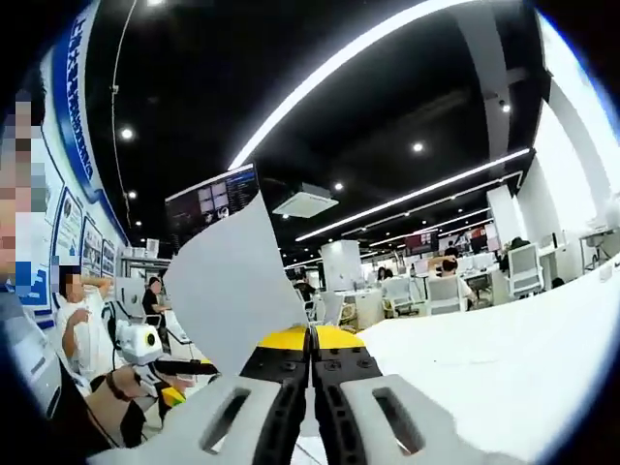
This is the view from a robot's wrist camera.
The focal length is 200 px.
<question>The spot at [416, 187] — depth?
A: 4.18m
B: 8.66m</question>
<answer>A</answer>
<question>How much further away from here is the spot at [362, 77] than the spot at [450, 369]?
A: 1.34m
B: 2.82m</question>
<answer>A</answer>
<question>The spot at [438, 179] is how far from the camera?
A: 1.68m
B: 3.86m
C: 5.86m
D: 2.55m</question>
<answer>B</answer>
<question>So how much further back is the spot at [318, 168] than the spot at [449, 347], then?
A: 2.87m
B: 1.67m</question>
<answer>A</answer>
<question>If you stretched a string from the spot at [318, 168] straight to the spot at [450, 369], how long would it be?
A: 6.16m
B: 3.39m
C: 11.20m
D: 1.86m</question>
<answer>B</answer>
